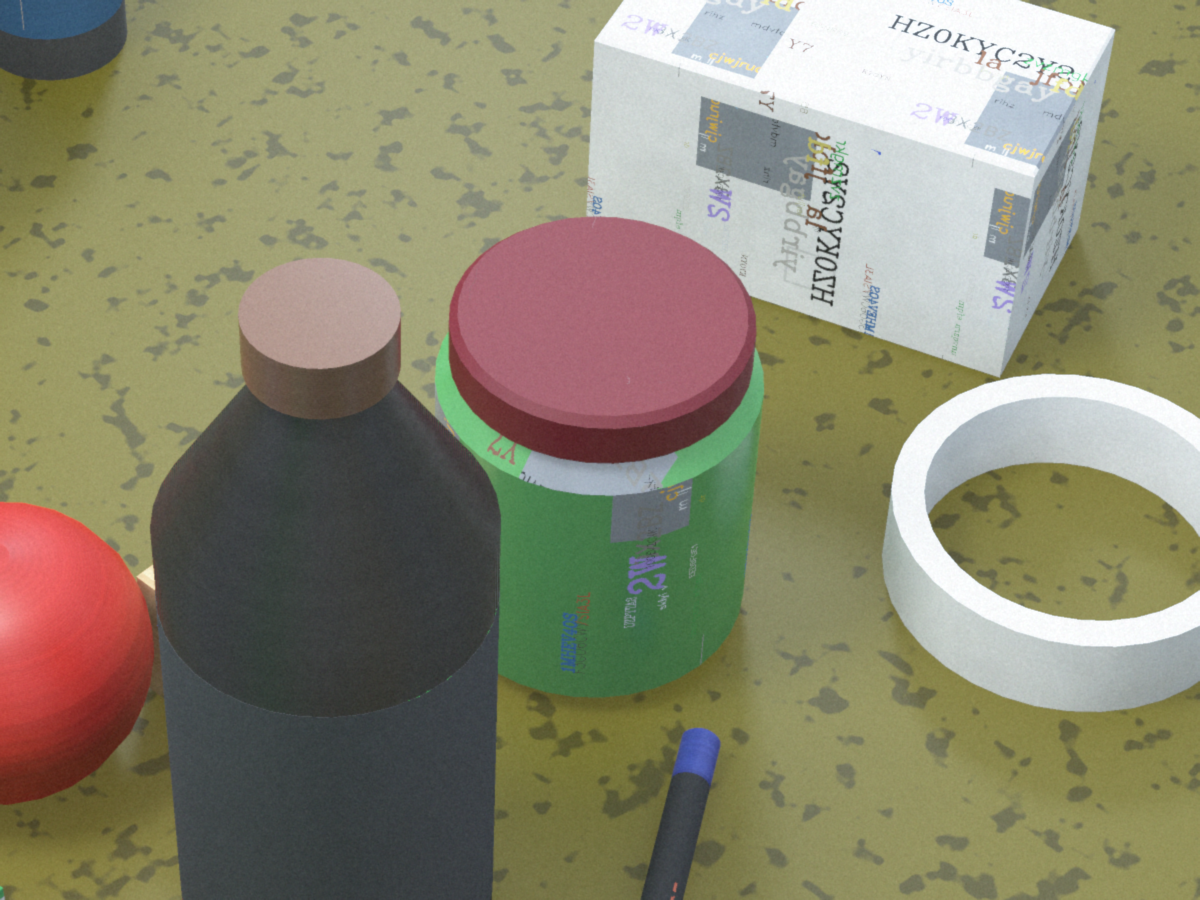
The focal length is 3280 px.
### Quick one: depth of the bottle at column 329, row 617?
approximately 62.2 cm

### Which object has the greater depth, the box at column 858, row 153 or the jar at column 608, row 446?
the box

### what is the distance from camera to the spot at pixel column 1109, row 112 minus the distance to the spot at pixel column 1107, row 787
approximately 17.5 cm

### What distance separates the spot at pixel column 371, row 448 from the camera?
approximately 61.6 cm

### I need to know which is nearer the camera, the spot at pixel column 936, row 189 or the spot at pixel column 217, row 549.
the spot at pixel column 217, row 549

